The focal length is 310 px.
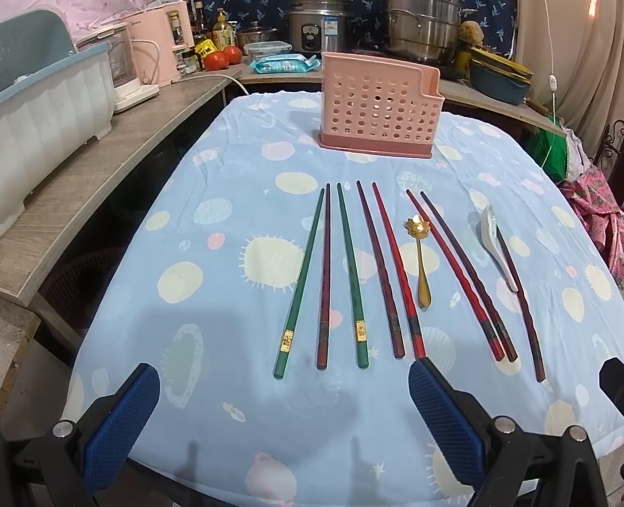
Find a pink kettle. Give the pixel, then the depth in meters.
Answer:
(156,45), 0.540 meters

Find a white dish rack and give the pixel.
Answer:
[7, 140]

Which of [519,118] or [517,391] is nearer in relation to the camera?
[517,391]

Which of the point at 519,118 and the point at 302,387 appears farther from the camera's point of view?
the point at 519,118

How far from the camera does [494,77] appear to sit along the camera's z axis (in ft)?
2.38

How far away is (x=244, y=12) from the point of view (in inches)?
41.07

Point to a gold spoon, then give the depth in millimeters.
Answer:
[420,264], 295 millimeters

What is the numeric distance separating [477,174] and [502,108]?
0.54m

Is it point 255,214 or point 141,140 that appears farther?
point 141,140

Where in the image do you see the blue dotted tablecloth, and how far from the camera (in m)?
[230,422], 0.184 m

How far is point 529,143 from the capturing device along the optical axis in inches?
34.38

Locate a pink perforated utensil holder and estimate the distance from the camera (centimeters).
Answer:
[378,106], 39.9 centimeters

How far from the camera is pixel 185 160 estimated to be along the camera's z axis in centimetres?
42.8

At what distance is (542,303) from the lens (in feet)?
0.86

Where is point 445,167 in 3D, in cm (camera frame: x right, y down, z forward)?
(21.0, -13.6, 43.3)

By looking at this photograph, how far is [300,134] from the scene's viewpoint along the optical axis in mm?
477

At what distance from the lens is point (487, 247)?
0.32 m

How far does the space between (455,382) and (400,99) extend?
1.203 ft

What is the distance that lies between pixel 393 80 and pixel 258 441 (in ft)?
1.46

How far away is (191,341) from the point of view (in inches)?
8.90

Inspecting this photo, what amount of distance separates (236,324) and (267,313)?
2.7 cm

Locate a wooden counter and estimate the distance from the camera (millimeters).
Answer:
[47,209], 283 millimeters

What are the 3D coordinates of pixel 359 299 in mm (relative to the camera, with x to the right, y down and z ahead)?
(41, 39, 257)
